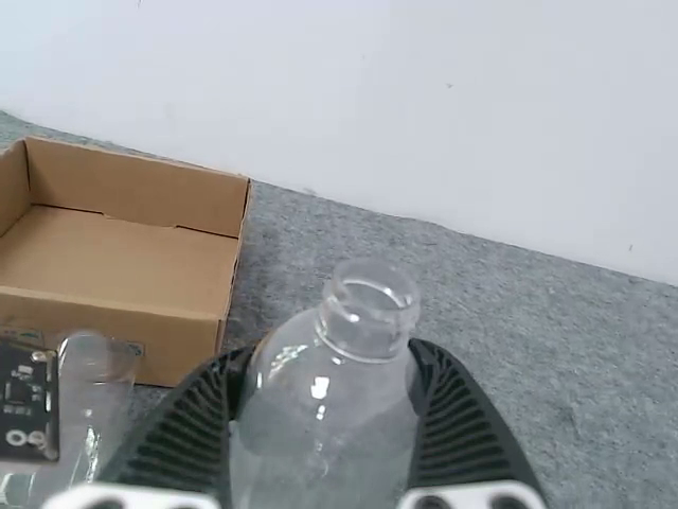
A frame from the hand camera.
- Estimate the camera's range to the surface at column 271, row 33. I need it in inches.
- 17.6 inches
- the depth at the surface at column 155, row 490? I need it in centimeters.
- 7.3 centimeters
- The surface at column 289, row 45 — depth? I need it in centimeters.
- 45.3 centimeters
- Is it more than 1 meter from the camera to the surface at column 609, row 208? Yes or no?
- no
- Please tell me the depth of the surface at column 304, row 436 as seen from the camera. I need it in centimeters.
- 11.0 centimeters
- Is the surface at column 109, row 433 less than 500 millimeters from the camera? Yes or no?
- yes
